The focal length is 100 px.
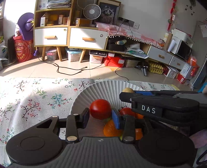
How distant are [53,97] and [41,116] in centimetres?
5.4

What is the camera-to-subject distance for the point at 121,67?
1.066m

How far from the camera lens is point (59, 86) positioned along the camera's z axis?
0.231 meters

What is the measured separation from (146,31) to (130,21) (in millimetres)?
274

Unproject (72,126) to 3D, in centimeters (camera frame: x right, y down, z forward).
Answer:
(-2.5, 3.3, 7.7)

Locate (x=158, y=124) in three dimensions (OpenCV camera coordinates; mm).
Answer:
(55, 34, 75)

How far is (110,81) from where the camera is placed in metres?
0.224

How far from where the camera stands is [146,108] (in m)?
0.103

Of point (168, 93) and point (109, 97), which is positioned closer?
point (168, 93)

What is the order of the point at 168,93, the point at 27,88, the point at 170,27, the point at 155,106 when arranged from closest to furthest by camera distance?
the point at 155,106 → the point at 168,93 → the point at 27,88 → the point at 170,27

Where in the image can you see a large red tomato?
(100,109)

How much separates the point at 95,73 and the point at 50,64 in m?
0.463

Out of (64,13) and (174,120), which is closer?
(174,120)

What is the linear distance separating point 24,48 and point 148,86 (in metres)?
1.175

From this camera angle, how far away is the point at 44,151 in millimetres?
41

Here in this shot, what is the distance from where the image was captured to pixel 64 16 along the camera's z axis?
27.97 inches

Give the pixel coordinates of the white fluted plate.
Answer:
(103,88)

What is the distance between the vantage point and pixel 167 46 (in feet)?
3.124

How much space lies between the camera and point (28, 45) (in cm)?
76.3
